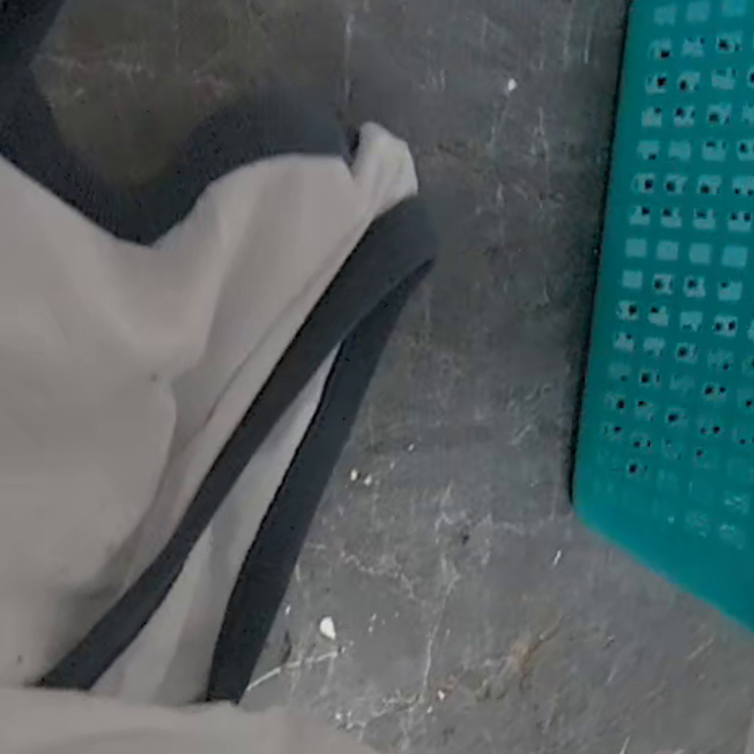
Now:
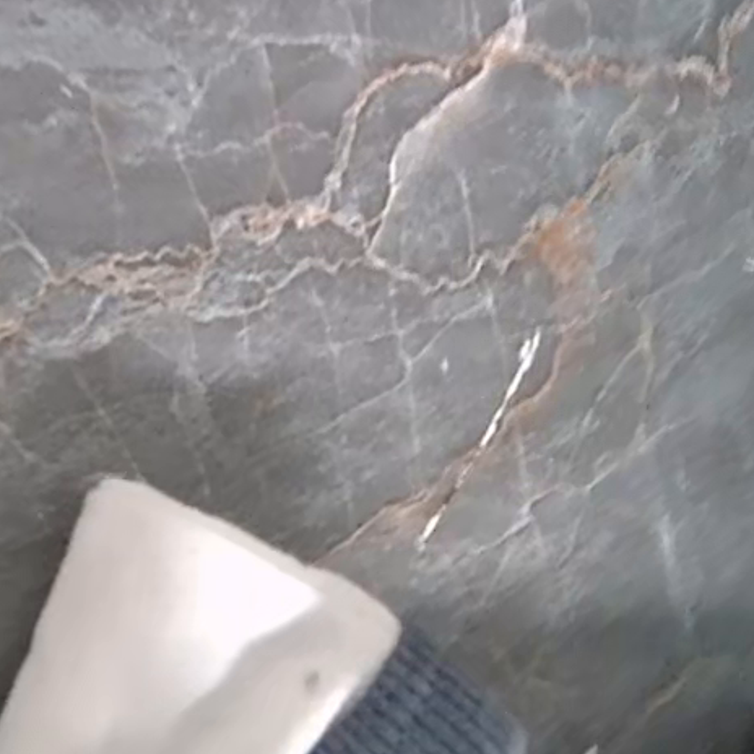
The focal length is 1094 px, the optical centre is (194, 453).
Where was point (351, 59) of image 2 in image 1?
out of view
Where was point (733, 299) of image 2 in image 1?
out of view
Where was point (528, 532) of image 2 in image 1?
out of view
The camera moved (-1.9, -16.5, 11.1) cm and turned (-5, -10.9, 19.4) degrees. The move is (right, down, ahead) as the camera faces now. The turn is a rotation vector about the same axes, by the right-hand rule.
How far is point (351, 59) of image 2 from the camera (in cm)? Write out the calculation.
In image 1: out of view, so can't triangulate
Depth by eye: about 13.1 cm
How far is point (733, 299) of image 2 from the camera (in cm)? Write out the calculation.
In image 1: out of view, so can't triangulate
Depth by eye: about 17.6 cm
